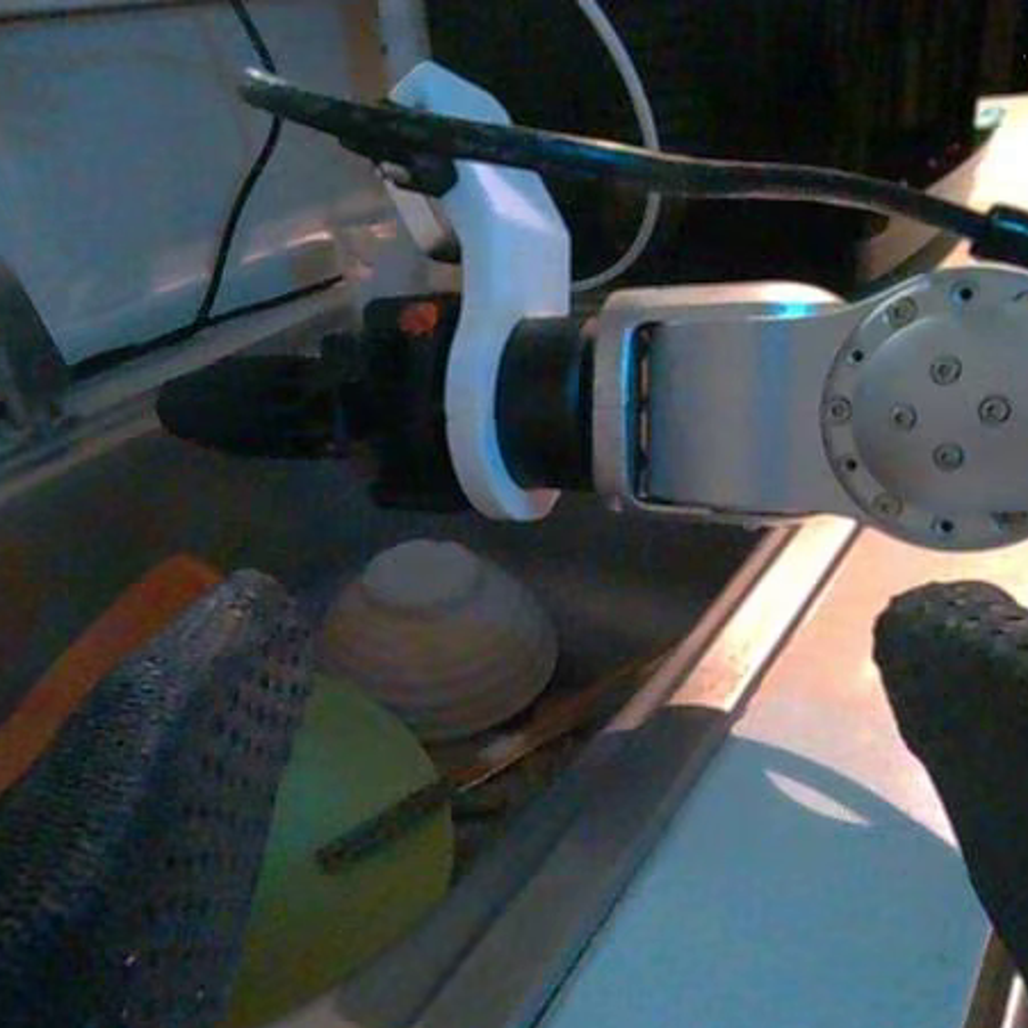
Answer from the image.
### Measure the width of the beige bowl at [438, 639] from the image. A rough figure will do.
about 13 cm

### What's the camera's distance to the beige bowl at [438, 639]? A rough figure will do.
about 53 cm

